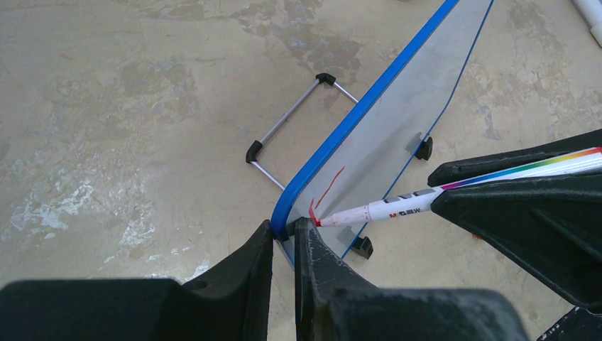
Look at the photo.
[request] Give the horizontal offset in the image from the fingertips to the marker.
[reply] Right by 4.5 in
